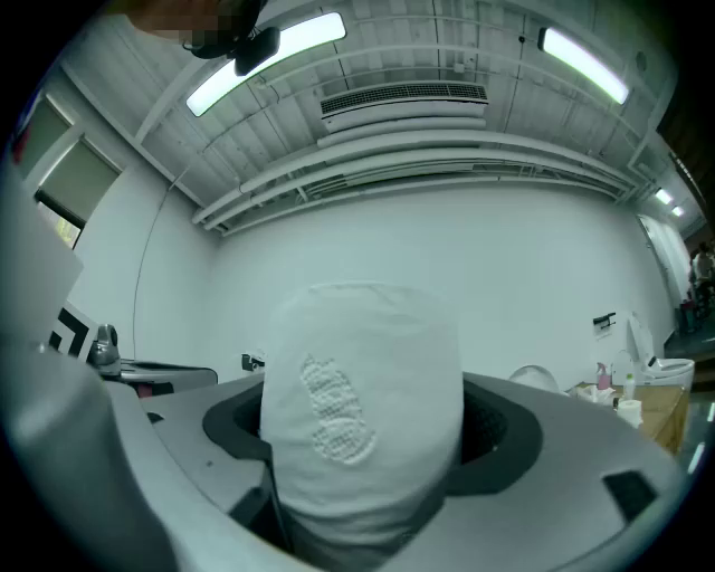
Find the distance between the point at (411, 181) and the camera. Answer: 1.42 m
What's the range from the camera to the point at (332, 186)? Answer: 1.55 m
I'd like the distance from the camera to the point at (339, 230). Answer: 1.52 m
From the camera, how far is the point at (332, 270)? Answer: 1.38 m
Distance from camera to the point at (257, 193): does it exceed 1 m? True or false? Answer: True
